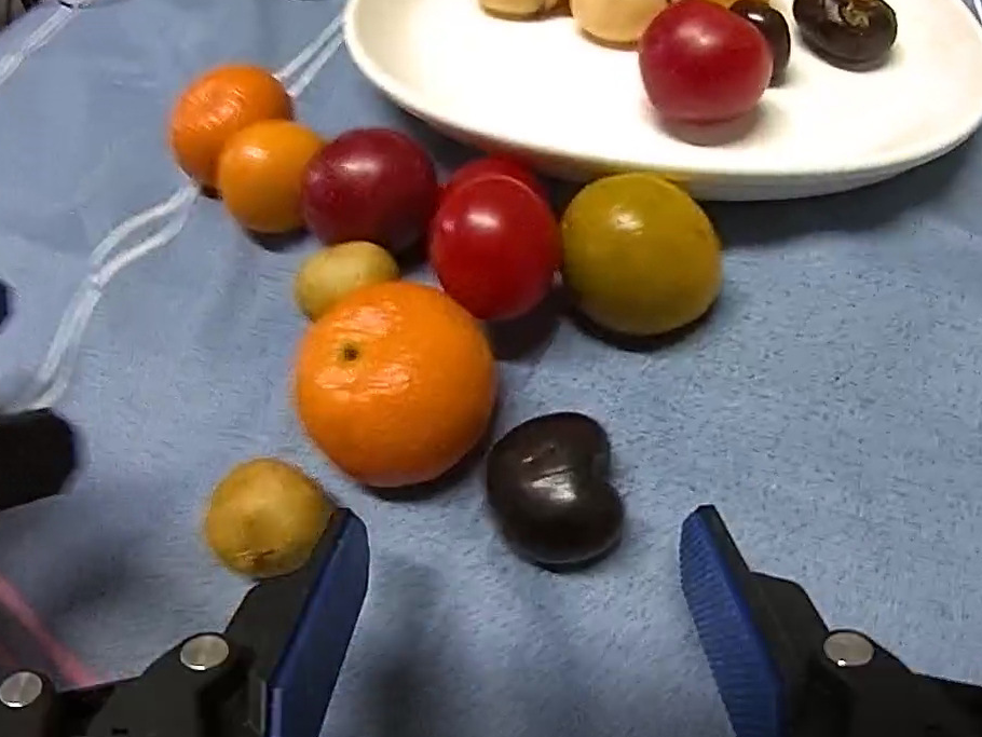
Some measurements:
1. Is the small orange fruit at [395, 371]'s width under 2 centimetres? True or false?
false
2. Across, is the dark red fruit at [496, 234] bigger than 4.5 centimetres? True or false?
false
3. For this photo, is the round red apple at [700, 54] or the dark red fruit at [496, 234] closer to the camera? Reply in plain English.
Checking the round red apple at [700, 54] against the dark red fruit at [496, 234], the one with less depth is the dark red fruit.
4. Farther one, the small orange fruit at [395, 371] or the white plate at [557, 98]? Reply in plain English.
Between the small orange fruit at [395, 371] and the white plate at [557, 98], the greater distance from the camera belongs to the white plate.
